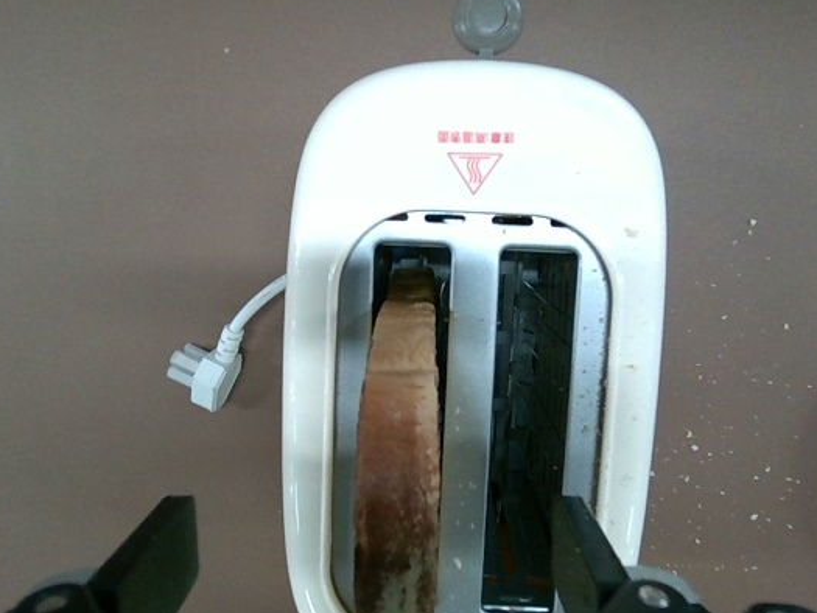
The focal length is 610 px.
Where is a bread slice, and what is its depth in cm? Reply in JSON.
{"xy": [397, 503], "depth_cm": 12.7}
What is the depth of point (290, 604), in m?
0.382
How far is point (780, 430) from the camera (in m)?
0.356
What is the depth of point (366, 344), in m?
0.202
